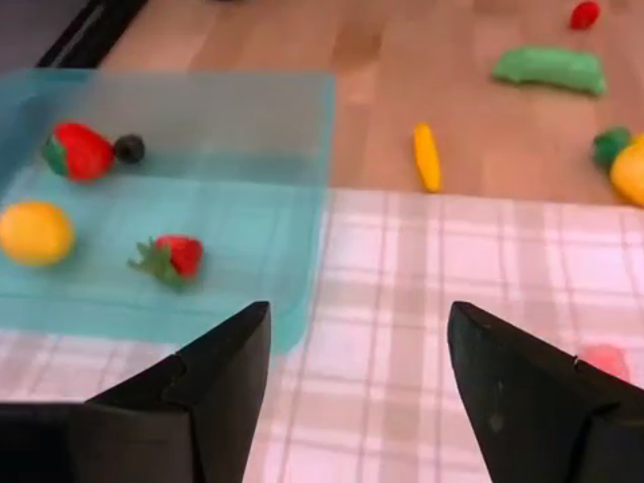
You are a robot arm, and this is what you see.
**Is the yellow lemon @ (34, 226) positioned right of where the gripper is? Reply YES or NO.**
NO.

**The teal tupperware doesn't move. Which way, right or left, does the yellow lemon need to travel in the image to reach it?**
Right.

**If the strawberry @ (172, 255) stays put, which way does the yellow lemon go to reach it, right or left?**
Right.

